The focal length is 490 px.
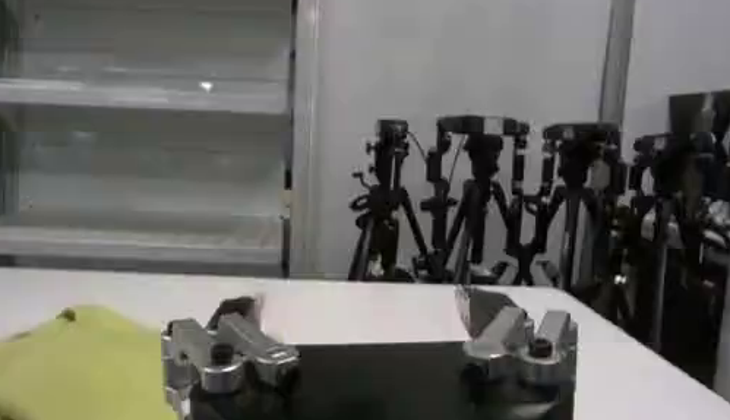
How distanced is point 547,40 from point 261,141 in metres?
1.077

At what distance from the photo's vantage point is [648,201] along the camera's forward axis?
1417 millimetres

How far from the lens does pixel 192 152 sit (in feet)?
4.940

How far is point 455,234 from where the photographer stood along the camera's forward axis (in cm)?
135.7

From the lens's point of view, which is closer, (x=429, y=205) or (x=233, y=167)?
(x=429, y=205)

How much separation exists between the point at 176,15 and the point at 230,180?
54.5 cm

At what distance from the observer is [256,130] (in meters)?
1.511

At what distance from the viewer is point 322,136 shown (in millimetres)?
1688

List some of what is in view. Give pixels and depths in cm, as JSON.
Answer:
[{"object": "shirt", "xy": [56, 376], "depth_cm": 38.3}]

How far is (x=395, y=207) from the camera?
3.949 feet

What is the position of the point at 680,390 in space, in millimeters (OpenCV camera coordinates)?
(299, 170, 465)

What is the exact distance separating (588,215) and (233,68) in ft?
3.817

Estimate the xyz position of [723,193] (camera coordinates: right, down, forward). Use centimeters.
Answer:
(111.1, -5.0, 151.3)

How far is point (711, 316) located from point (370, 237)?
933mm

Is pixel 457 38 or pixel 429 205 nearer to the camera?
pixel 429 205

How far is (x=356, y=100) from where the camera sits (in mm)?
1690

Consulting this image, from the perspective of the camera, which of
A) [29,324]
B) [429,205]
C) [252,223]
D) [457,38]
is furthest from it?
[457,38]

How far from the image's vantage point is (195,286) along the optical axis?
699 millimetres
